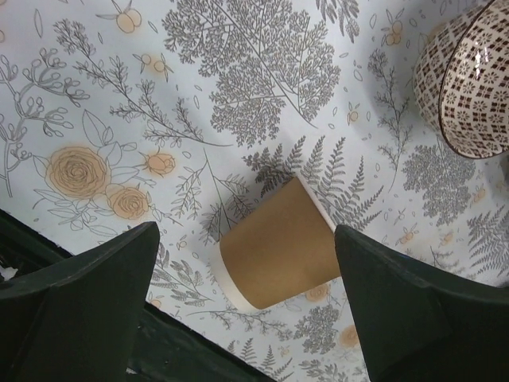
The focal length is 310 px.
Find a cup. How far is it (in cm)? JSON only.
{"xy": [278, 254], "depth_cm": 20.8}
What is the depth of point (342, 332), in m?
0.378
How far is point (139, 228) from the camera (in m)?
0.134
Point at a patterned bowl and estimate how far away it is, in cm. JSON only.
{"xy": [462, 83], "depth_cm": 26.2}
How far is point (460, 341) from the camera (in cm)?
6.2
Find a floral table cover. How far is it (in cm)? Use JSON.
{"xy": [165, 111], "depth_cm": 21.7}
